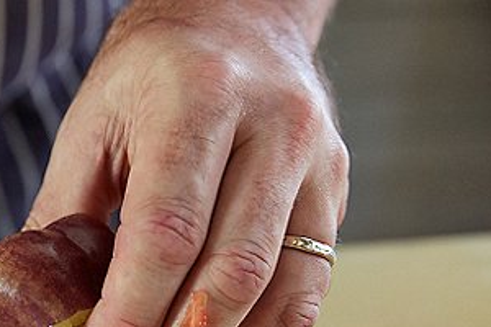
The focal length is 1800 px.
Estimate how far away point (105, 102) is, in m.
0.680
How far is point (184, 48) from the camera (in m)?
0.654
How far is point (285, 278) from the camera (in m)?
0.644
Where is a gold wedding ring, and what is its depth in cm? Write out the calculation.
Location: (311, 247)
Opposite edges: (283, 237), (336, 257)
Span in the image = sqrt((336 - 283)**2 + (257 - 237)**2) = 57 px
Real span ~ 2.0 cm
Distance = focal length * real span / span in the image = 1800 * 2.0 / 57 = 63.2 cm
